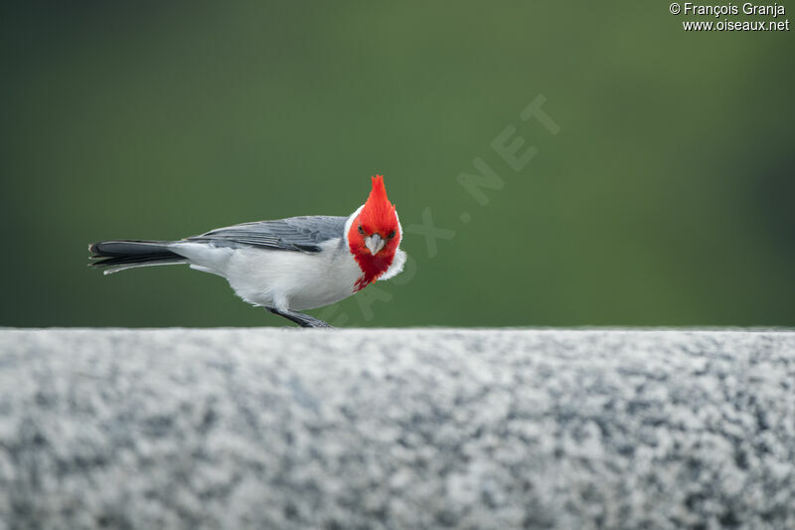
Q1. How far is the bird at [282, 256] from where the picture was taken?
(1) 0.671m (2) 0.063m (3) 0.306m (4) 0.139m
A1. (1)

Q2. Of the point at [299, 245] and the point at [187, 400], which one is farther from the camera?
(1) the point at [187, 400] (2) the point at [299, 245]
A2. (2)

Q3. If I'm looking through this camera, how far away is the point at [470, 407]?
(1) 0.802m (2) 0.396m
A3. (2)

